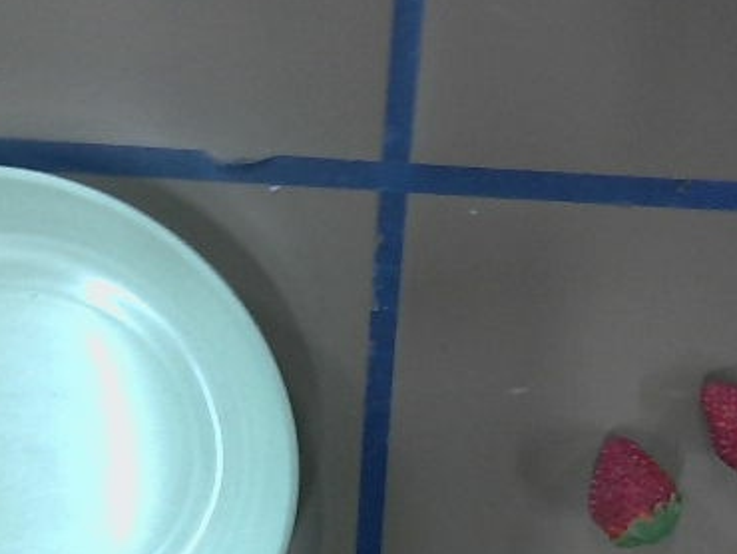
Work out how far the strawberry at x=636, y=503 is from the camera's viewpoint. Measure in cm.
about 32.5 centimetres
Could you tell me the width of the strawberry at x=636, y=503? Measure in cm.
about 3.5 centimetres
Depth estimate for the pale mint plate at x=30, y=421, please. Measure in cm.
about 32.2 centimetres
